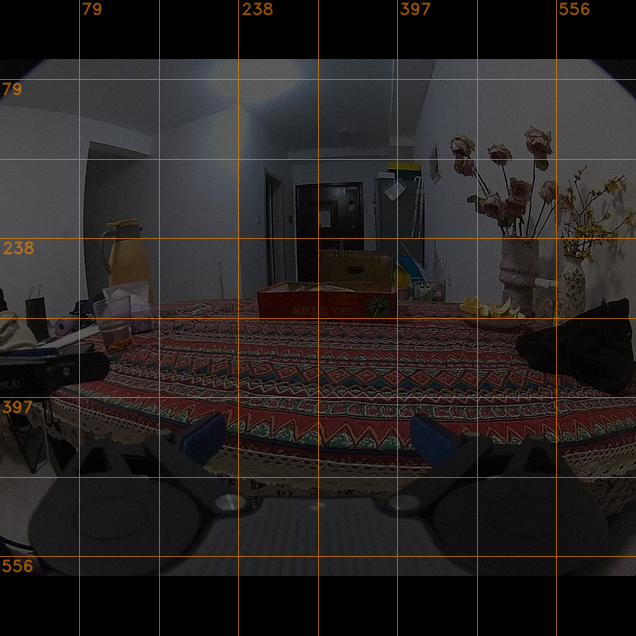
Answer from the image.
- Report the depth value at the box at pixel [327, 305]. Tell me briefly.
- Approximately 2.1 ft.
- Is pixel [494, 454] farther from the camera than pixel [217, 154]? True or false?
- false
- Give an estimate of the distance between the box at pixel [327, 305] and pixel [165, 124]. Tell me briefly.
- roughly 12.0 ft
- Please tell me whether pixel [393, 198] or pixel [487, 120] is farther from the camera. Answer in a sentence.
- Pixel [393, 198] is the farther one.
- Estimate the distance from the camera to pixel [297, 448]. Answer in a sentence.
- The depth is 0.8 ft.
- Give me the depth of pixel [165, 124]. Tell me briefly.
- 8.0 ft from the camera.
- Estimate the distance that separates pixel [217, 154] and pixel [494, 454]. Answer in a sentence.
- It comes to 11.5 ft.
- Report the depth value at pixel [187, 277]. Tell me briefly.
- Looks like 10.2 ft.
